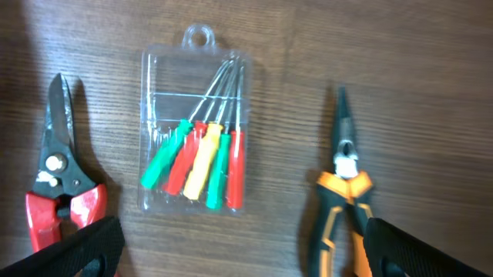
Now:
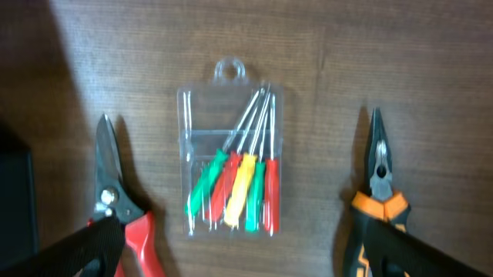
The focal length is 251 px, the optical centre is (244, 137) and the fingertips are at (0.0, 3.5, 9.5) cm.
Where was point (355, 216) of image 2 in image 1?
[320, 194]
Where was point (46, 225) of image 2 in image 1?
out of view
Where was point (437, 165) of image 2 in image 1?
[397, 149]
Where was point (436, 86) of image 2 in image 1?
[395, 73]
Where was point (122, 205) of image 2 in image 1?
[70, 174]
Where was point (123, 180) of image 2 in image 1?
[75, 148]
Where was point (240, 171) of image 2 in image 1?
[204, 141]
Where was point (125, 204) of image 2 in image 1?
[74, 174]
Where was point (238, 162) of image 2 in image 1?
[202, 133]
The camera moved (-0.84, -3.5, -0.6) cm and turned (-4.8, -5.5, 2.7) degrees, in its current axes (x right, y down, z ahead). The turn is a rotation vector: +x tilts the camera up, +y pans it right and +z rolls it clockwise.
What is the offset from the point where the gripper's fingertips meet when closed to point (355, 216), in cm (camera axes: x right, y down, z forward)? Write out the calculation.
Match in image 1: (320, 194)
Lens distortion: small
Corrected for the turn = (320, 194) rotated by (4.8, 5.5, -2.7) degrees = (348, 170)
Shift in y = 170 - 216 = -46 px
Pixels from centre = 170 - 137 = 33 px
Depth = (focal length × move down - pixels from centre × move ahead) / shift = (251 × (-3.5) - 33 × (-0.6)) / (-46) = (-878.5 - (-19.8)) / (-46) = -858.7 / (-46) = 18.7 cm
Right of the camera = (x - centre x) × depth / focal length = (355 - 244) × 18.7 / 251 = 8.3 cm
Down from the camera = (y - centre y) × depth / focal length = (216 - 137) × 18.7 / 251 = 5.9 cm
From the fingertips = (right, down, depth) - fingertips = (8.3, 5.9, 18.7) - (0.0, 3.5, 9.5) = (8.3, 2.4, 9.2) cm
Between the fingers? no
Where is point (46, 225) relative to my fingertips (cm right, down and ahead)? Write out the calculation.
Match in image 1: out of view, so can't triangulate
Depth ≈ 20.0 cm
Right of the camera ≈ -16.0 cm
Down from the camera ≈ 7.1 cm
From the fingertips = (right, down, depth) - fingertips = (-16.0, 7.1, 20.0) - (0.0, 3.5, 9.5) = (-16.0, 3.6, 10.5) cm
Between the fingers? no
